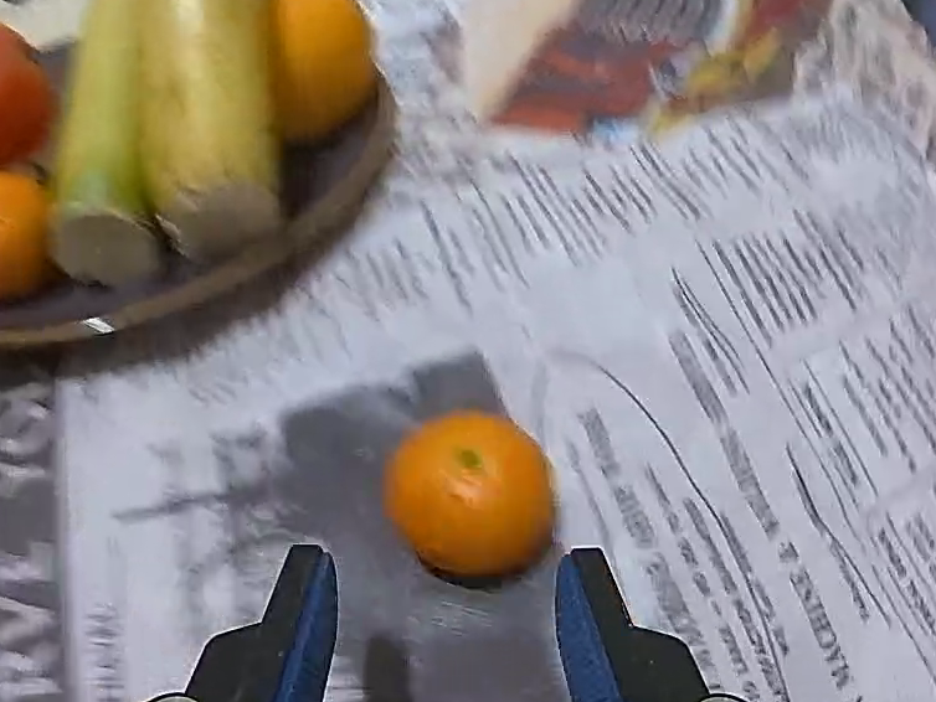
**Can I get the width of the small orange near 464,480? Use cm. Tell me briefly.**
For the small orange near 464,480, the width is 3.4 cm.

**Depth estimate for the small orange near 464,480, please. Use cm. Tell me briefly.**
The camera is separated from the small orange near 464,480 by 14.9 cm.

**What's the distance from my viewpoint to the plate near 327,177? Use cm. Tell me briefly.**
The depth of the plate near 327,177 is 21.7 cm.

